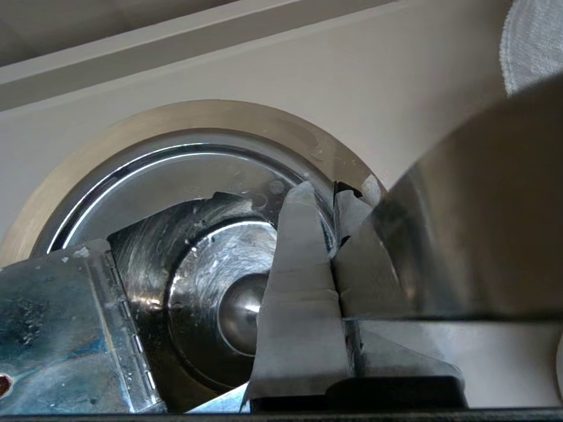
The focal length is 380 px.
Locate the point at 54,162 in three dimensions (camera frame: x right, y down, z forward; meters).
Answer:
(-0.173, -0.037, 0.295)

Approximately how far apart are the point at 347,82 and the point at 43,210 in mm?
240

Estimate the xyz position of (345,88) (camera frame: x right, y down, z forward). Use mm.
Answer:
(49, -94, 287)

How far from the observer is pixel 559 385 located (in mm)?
229

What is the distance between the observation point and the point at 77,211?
0.900 ft

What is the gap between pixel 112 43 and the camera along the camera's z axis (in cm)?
28.6

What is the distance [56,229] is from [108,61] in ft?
0.43

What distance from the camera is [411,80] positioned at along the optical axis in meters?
0.28

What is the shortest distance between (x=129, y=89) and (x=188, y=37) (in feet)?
0.21

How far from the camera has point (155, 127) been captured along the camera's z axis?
0.939 ft

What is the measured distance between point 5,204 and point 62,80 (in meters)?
0.10

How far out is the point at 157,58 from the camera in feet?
0.98

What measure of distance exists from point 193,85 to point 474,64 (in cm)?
21.6

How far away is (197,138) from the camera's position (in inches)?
11.05

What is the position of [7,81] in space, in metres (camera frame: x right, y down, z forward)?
(-0.201, -0.095, 0.286)

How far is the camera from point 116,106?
301 millimetres

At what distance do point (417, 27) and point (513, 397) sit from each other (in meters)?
0.28

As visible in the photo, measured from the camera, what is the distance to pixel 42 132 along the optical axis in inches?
11.86
